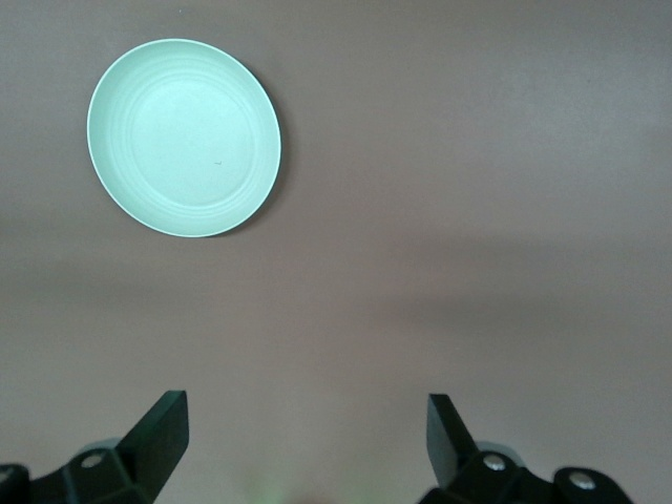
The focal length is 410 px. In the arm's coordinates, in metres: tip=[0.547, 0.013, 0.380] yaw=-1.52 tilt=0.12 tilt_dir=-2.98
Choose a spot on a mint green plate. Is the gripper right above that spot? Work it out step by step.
Mint green plate: pixel (183, 131)
Going straight down, the gripper lands at: (323, 231)
Error right in the picture ≈ -0.169 m
Error up in the picture ≈ 0.128 m
Picture right, in the arm's axes = (cos(yaw), sin(yaw)) = (cos(-1.52), sin(-1.52)) = (0.051, -0.999)
Picture up, in the arm's axes = (-sin(yaw), cos(yaw)) = (0.999, 0.051)
Move = error right × picture right + error up × picture up = -0.169 × (0.051, -0.999) + 0.128 × (0.999, 0.051) = (0.119, 0.175) m
New position = tip + move = (0.547, 0.013) + (0.119, 0.175) = (0.666, 0.188) m
Distance to move = √(0.119² + 0.175²) = 0.212 m
Lined up (within 0.02 m)? 0.212 ≥ 0.02, so no
